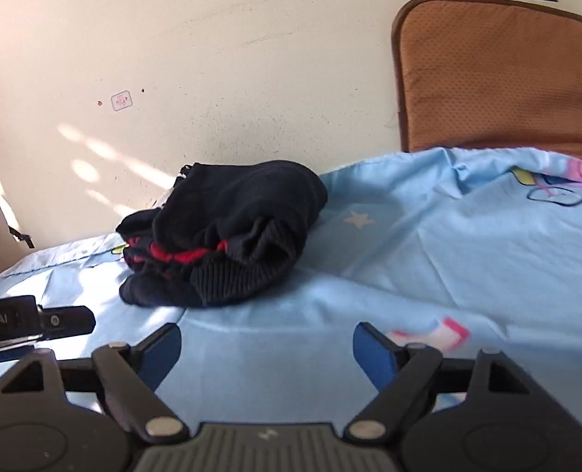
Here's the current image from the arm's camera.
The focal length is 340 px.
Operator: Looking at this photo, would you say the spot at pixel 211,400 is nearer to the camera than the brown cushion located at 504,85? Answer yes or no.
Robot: yes
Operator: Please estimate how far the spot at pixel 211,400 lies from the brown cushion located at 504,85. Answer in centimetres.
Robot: roughly 44.3 centimetres
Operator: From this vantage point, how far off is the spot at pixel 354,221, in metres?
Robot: Looks like 0.363 metres.
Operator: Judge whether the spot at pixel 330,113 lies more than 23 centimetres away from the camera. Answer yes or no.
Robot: yes
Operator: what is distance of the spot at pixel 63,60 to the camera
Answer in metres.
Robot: Somewhere near 0.378 metres.
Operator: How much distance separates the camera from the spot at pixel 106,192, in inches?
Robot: It's roughly 18.8 inches from the lens.
